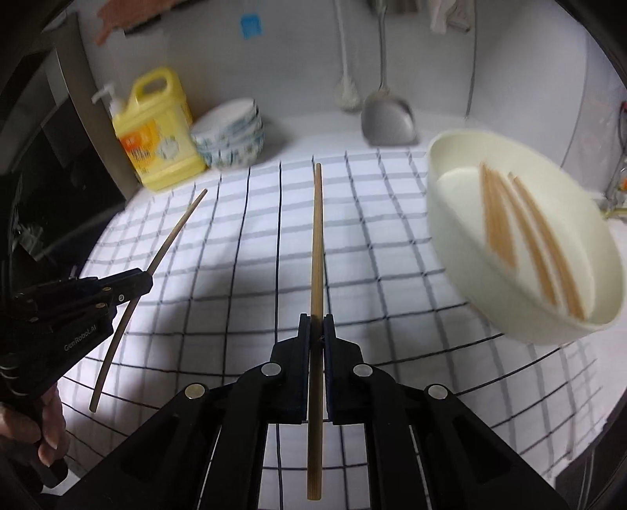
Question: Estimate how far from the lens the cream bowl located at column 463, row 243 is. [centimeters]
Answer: approximately 15.0 cm

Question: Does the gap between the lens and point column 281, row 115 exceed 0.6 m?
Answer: no

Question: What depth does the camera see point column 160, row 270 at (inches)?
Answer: approximately 10.2 in

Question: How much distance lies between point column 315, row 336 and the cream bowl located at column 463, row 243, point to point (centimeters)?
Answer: approximately 12.4 cm

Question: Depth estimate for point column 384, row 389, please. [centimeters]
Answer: approximately 6.6 cm

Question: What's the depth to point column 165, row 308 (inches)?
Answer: approximately 8.8 in

